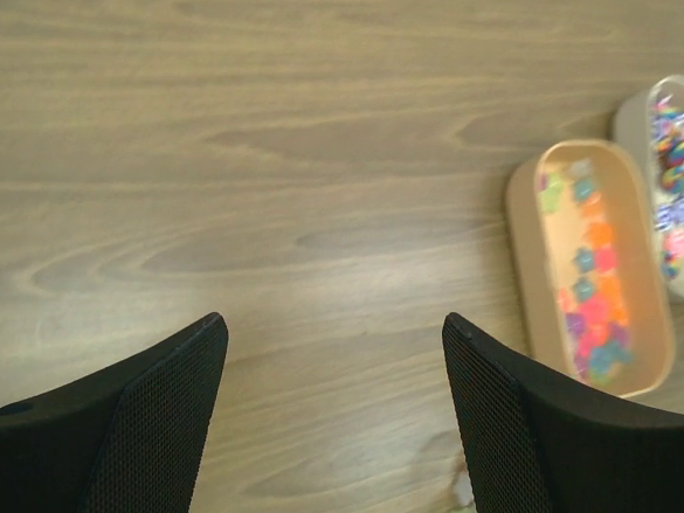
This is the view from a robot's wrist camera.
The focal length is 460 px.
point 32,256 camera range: 0.258 m
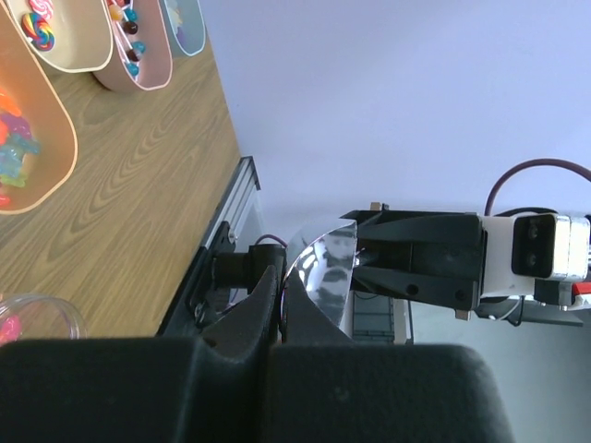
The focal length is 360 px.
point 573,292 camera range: 0.217 m
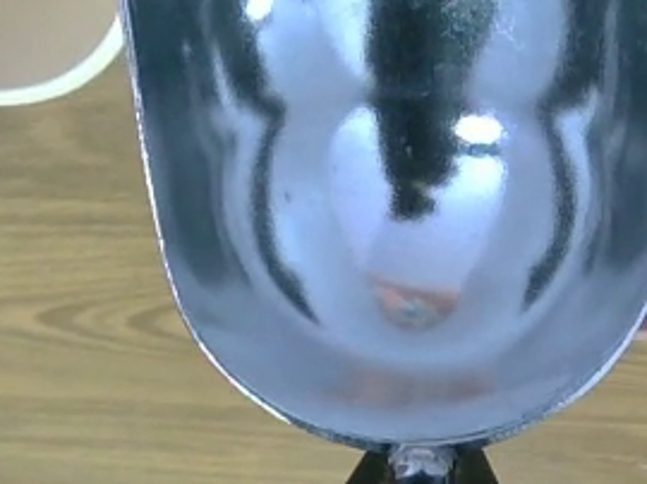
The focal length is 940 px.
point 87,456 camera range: 0.361 m
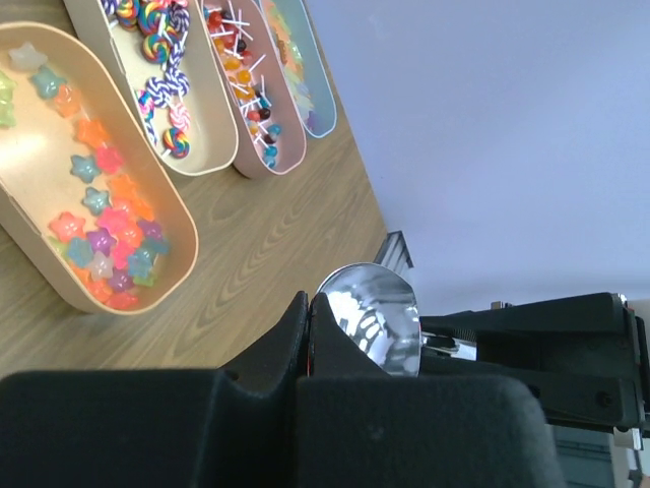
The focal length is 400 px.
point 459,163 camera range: 0.691 m
